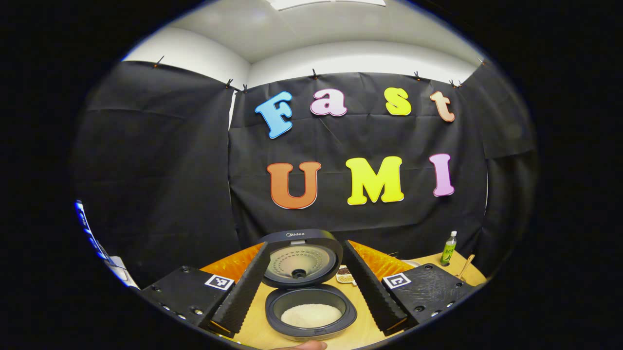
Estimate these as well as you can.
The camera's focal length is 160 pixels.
Input: The point at (351, 84) from the point at (380, 244), distance? In metres, please.
Output: 1.152
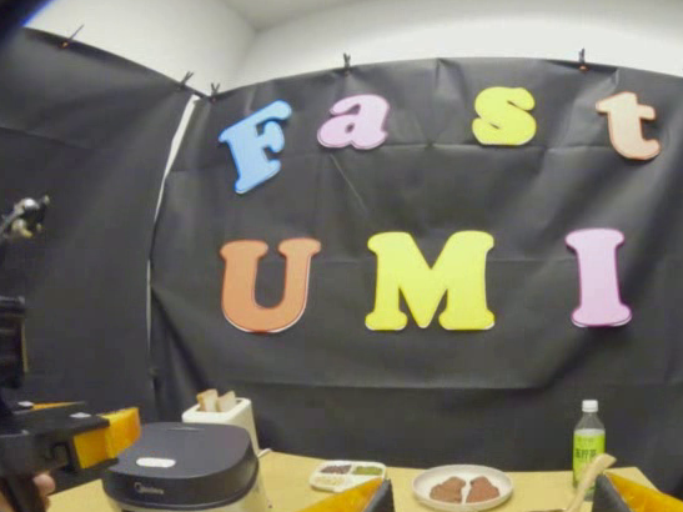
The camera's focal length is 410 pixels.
Input: The wooden spoon seen at (579, 495) from the point at (269, 56), distance? In metres, please.
Output: 1.727
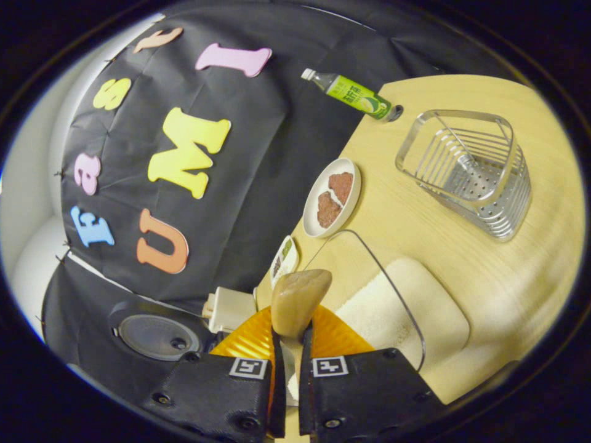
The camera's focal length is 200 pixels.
Input: The small dish seen at (284, 255) from the point at (380, 151), distance? In metres, please.
Output: 0.442
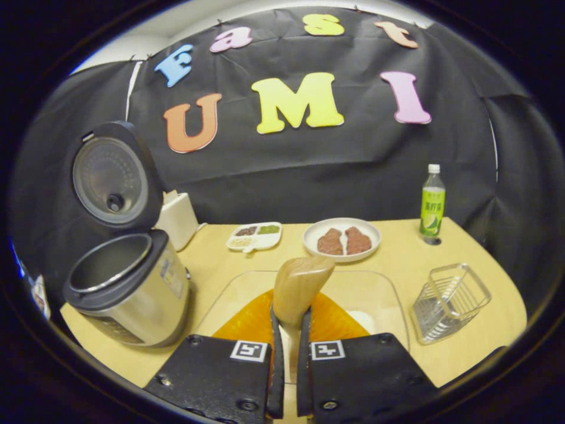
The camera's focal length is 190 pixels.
Input: The white box seen at (176, 218) from the green bottle seen at (431, 202), distance? In metres, please.
Output: 0.757
